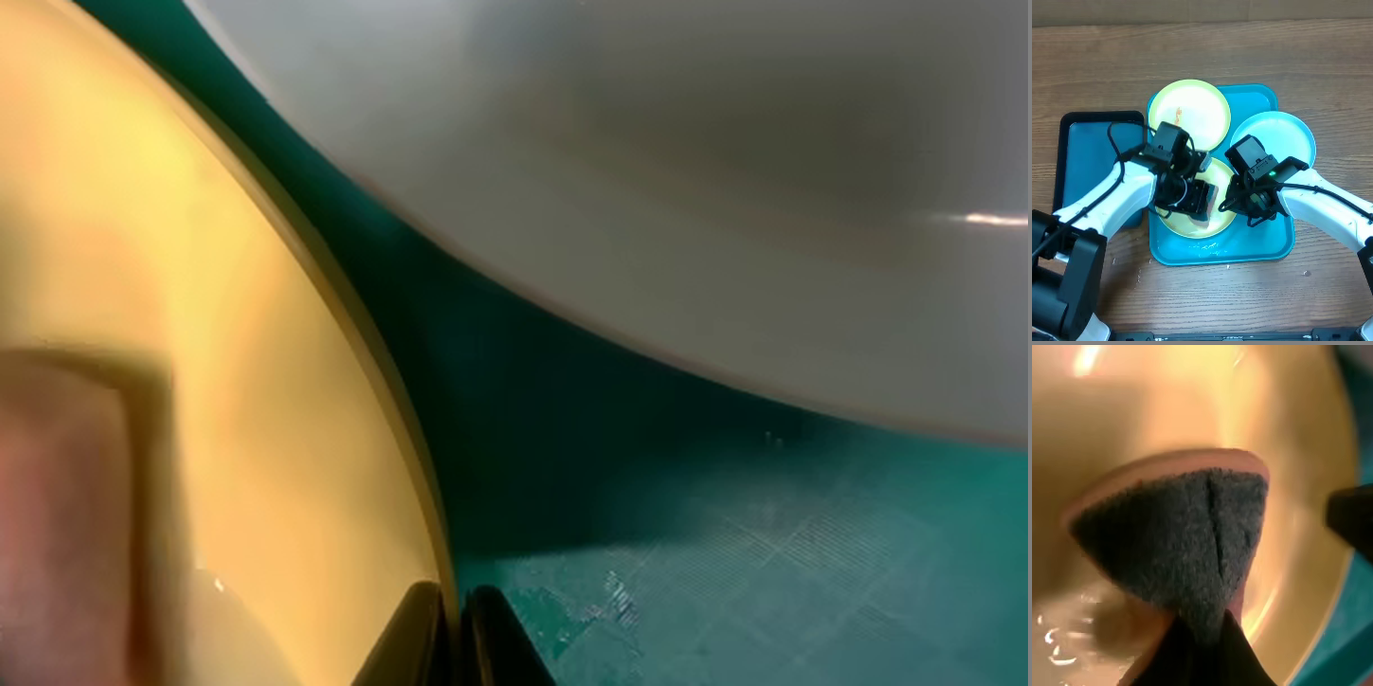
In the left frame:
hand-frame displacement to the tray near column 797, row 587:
46 mm right, 3 mm up, 4 mm forward.
